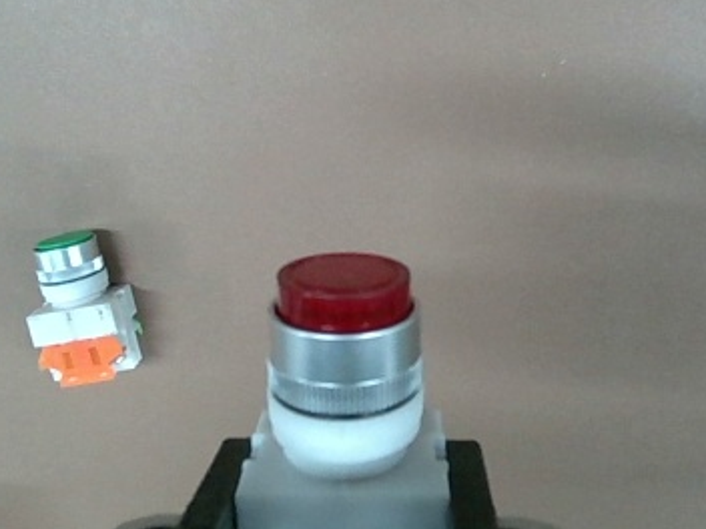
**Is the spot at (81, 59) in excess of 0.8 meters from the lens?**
no

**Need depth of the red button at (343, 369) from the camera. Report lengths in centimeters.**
12.9 centimeters, roughly.

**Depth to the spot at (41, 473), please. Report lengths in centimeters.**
The camera is 38.9 centimeters from the spot at (41, 473).

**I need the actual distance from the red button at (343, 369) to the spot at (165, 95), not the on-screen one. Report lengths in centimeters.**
The distance is about 24.0 centimeters.

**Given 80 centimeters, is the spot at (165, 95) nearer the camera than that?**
yes

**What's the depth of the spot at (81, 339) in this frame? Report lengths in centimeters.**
Close to 33.8 centimeters.

